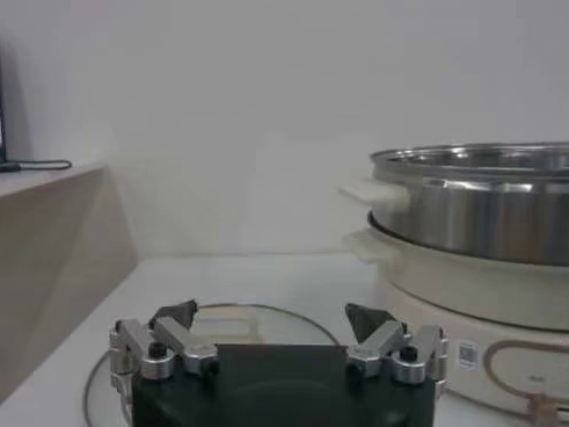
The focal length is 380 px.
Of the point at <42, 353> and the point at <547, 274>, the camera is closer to the point at <547, 274>.
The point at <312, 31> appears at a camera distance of 70 cm.
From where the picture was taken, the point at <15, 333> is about 79 cm away.
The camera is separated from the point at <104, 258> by 77 cm.
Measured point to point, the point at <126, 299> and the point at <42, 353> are 41 cm apart.
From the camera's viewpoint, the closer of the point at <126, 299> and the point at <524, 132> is the point at <126, 299>.
